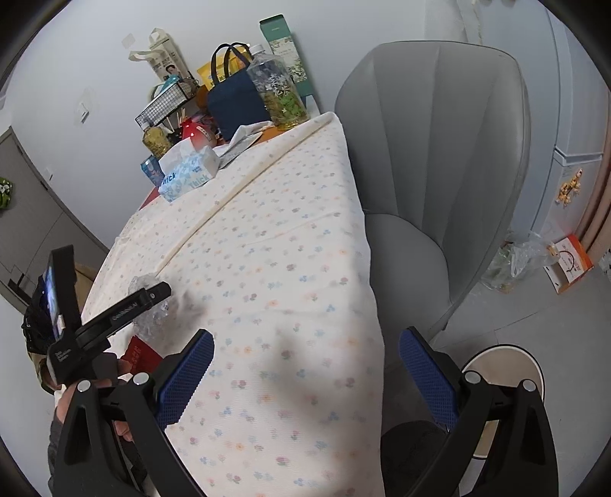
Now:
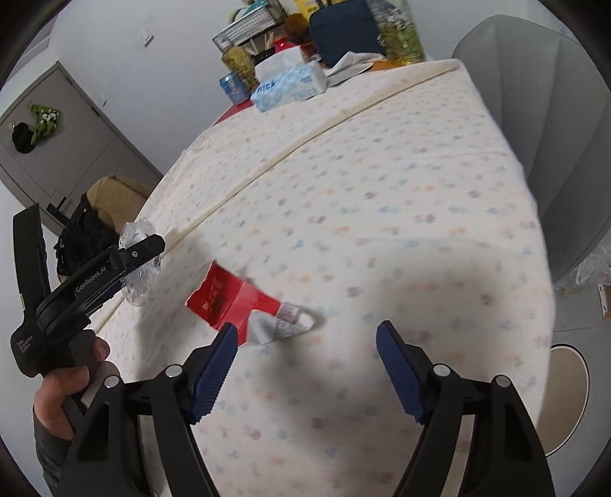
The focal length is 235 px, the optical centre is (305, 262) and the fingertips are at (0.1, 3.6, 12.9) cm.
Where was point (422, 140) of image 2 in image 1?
[267, 221]
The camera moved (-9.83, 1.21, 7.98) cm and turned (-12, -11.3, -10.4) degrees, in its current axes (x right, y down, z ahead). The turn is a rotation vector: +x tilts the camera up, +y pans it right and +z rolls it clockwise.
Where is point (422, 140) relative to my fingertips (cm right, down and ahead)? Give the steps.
Match in image 1: (267, 221)
Lens distortion: too large to triangulate
Depth ≈ 19.8 cm
Right of the camera ≈ 12.2 cm
Down from the camera ≈ -12.7 cm
Offset = (right, down, depth) − fingertips = (12.2, -12.7, 19.8) − (0.1, 3.6, 12.9) = (12.1, -16.3, 6.9) cm
If I closed now, would that point be between the fingertips? no
